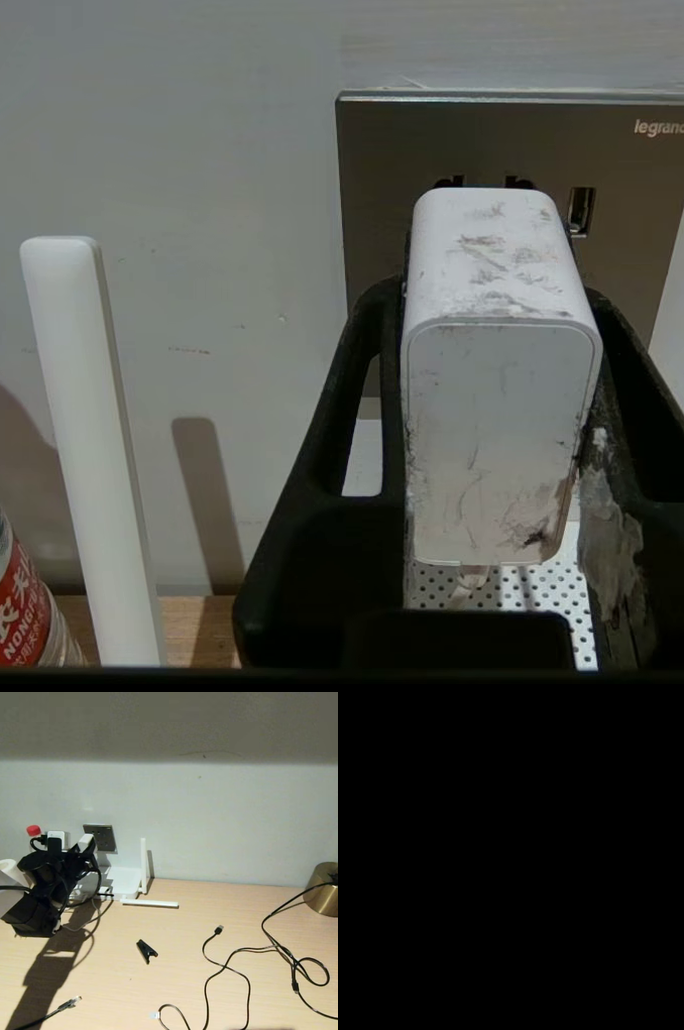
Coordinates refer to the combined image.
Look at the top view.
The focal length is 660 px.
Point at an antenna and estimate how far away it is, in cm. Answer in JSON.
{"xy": [83, 443], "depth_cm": 13.1}
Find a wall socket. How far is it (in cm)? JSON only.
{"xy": [517, 148], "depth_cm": 15.1}
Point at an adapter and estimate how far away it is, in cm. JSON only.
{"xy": [500, 380], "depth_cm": 10.0}
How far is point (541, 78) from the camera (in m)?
0.15
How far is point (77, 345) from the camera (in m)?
0.12
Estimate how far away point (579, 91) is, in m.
0.15
